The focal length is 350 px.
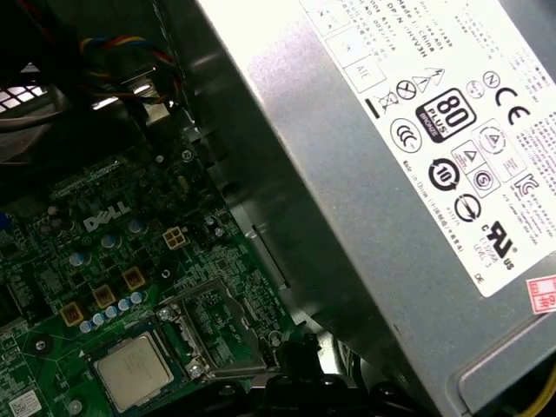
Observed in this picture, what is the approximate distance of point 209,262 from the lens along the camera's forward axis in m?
0.201

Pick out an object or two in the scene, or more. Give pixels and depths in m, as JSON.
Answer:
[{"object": "grey power supply", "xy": [391, 175], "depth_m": 0.069}]

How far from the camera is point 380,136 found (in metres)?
0.070

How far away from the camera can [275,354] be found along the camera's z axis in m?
0.195

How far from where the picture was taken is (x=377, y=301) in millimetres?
66

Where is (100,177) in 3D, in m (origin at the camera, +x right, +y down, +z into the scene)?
(-0.104, -0.021, 0.201)

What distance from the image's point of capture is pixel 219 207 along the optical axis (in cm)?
20.6

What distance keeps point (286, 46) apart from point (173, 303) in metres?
0.162

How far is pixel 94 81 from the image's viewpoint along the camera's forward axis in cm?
15.1

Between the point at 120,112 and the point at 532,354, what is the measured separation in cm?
18.7

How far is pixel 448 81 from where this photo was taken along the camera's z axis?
0.241 feet

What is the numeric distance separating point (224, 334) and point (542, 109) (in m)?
0.176

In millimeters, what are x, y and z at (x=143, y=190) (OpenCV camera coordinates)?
(-78, -13, 203)

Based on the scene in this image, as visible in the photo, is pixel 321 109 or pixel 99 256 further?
pixel 99 256

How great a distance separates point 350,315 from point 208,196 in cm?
13.3

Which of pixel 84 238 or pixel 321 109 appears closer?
pixel 321 109

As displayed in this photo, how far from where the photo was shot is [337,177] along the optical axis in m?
0.068
